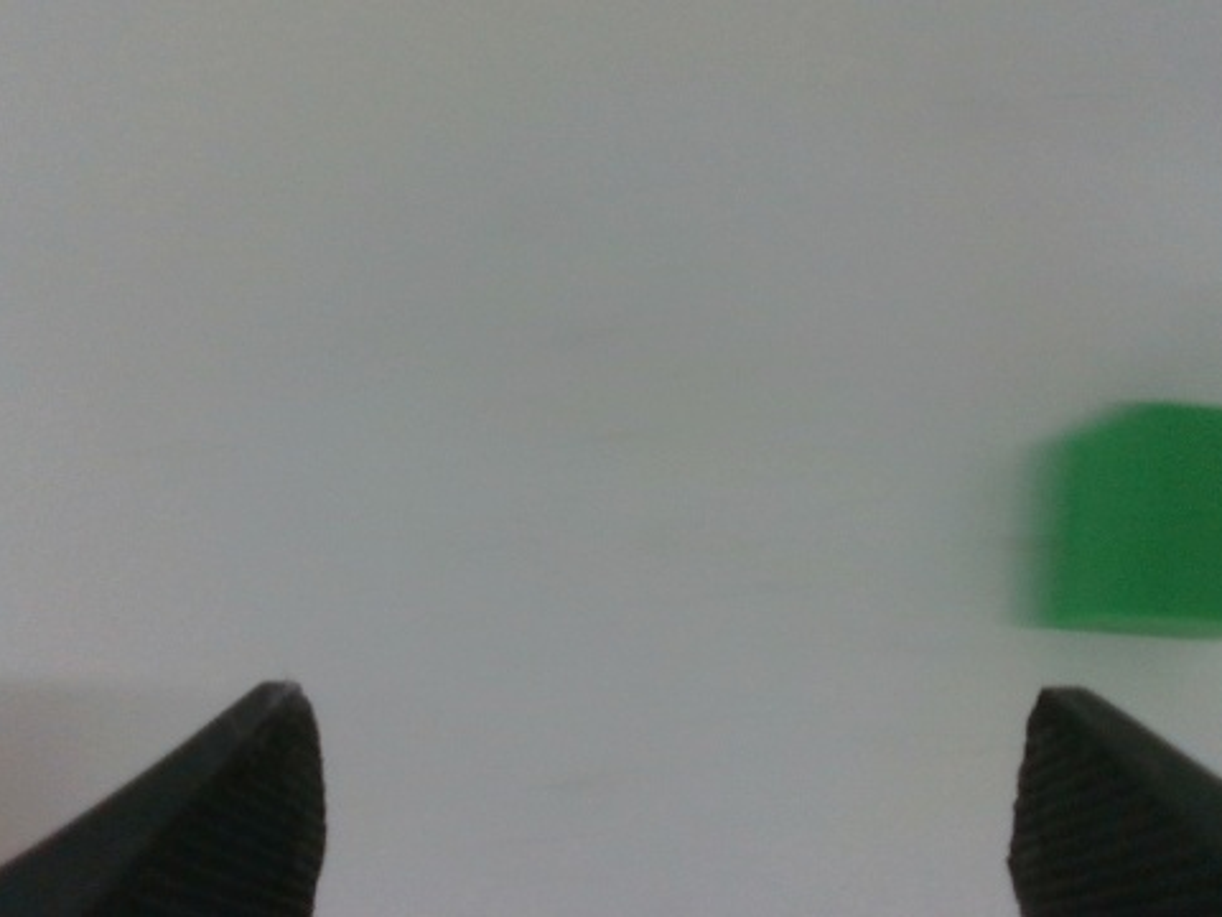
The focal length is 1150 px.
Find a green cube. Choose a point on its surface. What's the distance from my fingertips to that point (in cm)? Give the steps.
Where the fingertips would meet: at (673, 763), depth ≈ 11.9 cm
Green cube: at (1182, 492), depth ≈ 26.8 cm
Forward = object depth − fingertip depth = 26.8 − 11.9 = 14.9 cm
Right of the fingertips ≈ 12.6 cm
Down from the fingertips ≈ -2.3 cm
Distance = √(forward² + right² + down²) = √(14.9² + 12.6² + (-2.3)²) = 19.6 cm
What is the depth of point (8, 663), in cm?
30.7
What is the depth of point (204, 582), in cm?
31.7
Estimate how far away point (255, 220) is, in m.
0.33
